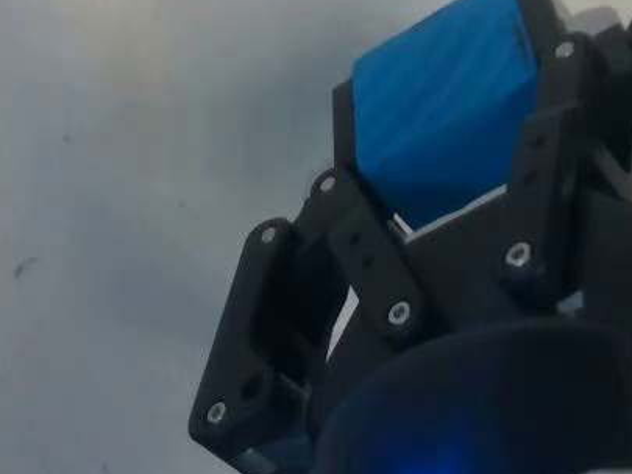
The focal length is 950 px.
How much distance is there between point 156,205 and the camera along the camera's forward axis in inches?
15.23

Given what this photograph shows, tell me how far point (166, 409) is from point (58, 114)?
0.527 feet

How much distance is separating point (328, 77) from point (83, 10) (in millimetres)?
91

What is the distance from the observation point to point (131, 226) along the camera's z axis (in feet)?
1.288

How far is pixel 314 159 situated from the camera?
376 millimetres

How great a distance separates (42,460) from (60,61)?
0.709ft

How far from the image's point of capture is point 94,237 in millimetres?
395

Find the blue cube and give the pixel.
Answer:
(445, 105)

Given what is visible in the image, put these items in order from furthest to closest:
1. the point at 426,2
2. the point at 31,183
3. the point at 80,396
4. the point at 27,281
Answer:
the point at 80,396
the point at 27,281
the point at 31,183
the point at 426,2

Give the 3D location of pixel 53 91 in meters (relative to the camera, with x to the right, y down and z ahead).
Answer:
(-0.098, -0.055, 0.356)

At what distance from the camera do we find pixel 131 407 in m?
0.454

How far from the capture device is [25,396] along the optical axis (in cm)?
44.7

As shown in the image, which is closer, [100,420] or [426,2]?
[426,2]

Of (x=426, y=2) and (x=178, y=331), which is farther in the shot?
(x=178, y=331)

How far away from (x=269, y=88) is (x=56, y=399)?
0.624ft

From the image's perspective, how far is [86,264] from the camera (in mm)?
403

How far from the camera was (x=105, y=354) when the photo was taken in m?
0.433

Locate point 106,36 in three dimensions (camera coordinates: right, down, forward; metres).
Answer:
(-0.076, -0.073, 0.344)
